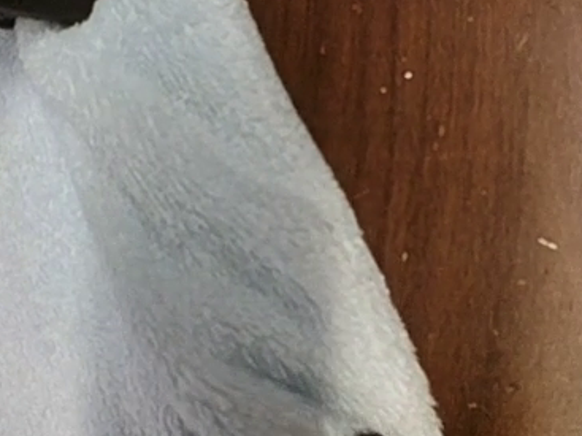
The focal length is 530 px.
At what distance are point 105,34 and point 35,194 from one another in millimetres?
48

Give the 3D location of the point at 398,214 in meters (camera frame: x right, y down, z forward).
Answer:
(0.023, -0.001, 0.113)

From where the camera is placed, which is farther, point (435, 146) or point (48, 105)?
point (48, 105)

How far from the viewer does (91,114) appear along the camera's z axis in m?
0.127

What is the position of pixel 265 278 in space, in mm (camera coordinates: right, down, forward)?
(-5, 13, 115)

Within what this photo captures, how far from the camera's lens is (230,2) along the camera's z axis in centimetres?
12.3

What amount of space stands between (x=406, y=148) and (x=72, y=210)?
3.39 inches

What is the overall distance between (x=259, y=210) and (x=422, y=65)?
0.048 meters

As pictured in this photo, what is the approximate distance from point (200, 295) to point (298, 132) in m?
0.043

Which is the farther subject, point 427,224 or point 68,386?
point 68,386

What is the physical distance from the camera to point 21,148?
13.9 cm

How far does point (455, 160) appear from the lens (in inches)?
4.31

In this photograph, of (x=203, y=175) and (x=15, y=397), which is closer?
(x=203, y=175)

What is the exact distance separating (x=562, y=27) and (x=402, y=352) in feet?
0.261

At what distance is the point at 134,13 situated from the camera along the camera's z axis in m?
0.125

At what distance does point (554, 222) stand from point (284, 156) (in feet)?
0.198

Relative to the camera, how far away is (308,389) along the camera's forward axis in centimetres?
10.9

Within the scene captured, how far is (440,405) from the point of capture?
10.8 cm

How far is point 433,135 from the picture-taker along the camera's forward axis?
0.111 meters

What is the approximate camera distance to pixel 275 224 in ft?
0.379

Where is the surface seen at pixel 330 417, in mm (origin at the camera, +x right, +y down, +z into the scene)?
(8, 42, 106)
